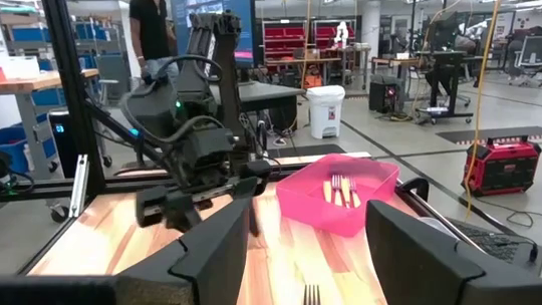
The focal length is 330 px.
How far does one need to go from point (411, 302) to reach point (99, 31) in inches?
221.30

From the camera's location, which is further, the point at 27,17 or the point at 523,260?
the point at 27,17

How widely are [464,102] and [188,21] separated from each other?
4836 millimetres

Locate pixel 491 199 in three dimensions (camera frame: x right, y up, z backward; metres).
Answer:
(1.711, -0.362, -2.452)

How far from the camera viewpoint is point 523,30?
516.9 centimetres

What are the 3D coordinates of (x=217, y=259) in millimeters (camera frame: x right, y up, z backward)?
(-12, -24, -73)

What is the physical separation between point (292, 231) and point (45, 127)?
7.562 feet

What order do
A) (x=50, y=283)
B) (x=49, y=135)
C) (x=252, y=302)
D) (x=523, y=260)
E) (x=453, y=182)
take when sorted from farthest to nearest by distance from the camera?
1. (x=453, y=182)
2. (x=49, y=135)
3. (x=523, y=260)
4. (x=252, y=302)
5. (x=50, y=283)

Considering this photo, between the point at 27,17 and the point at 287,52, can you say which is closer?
the point at 27,17

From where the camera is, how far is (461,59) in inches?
172.75

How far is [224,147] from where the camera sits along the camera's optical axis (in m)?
0.40

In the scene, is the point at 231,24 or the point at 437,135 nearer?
the point at 231,24

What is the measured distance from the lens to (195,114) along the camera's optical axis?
1.394 ft

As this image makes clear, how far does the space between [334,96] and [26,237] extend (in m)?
3.25

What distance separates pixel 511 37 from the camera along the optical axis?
5268mm

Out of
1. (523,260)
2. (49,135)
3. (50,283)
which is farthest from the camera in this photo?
(49,135)

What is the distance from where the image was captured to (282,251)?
1.865 ft

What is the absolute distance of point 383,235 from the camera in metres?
0.09

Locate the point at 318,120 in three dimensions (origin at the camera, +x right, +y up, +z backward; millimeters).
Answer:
(598, 394, -4047)

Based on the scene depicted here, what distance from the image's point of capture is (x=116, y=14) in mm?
4952

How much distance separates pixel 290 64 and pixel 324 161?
462.6cm

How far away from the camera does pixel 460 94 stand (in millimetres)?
5016

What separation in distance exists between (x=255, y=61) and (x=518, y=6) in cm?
591.1
